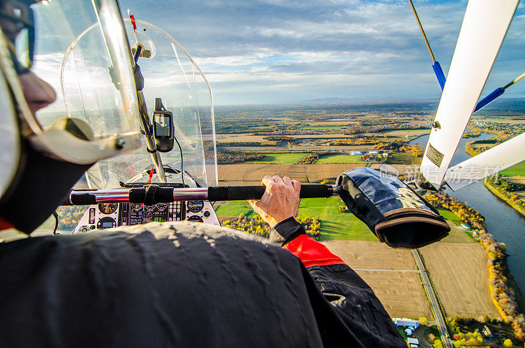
What is the range offset of the surface at (194,87) behind the surface at (96,90)? Measure in centimetres. Format: JSON
=> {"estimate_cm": 20.0}
which is deeper the surface at (189,137) or the black handlebar grip seen at (260,191)
Format: JSON
=> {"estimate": "surface at (189,137)"}
i need the depth for the control bar
Measure in centimetres. Format: JSON
=> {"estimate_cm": 71.7}
what's the real distance the black handlebar grip seen at (260,191) to the surface at (115,290)
Measure in centimetres. Format: JSON
=> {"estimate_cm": 35.6}
Does the surface at (115,290) fall at a range of less than 40 cm from the camera? Format: JSON
=> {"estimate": false}
Please determine how far apart the control bar seen at (187,194) and the surface at (189,137) are. Measure in centimetres. Format: JSON
=> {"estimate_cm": 23.2}
